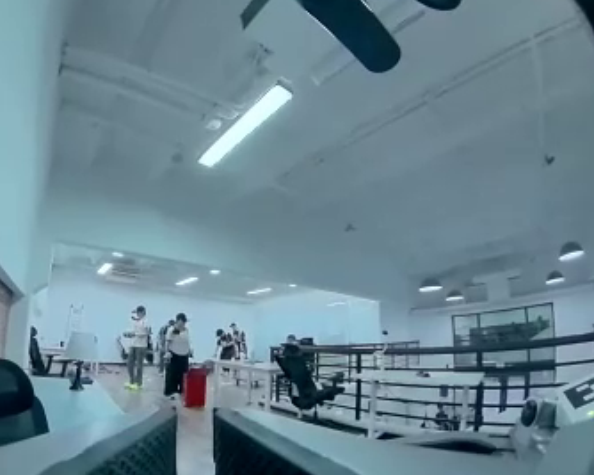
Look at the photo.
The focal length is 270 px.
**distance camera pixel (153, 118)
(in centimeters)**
I'd say 215.1 centimeters.

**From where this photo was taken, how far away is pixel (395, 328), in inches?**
It's 213.7 inches away.

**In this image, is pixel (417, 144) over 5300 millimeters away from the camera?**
no

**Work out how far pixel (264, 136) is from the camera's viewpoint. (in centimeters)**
It's roughly 298.3 centimeters from the lens.

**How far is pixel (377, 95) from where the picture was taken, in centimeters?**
264.2 centimeters, roughly.

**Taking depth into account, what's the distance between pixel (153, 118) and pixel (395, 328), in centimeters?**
Around 540.6 centimeters, point to point.

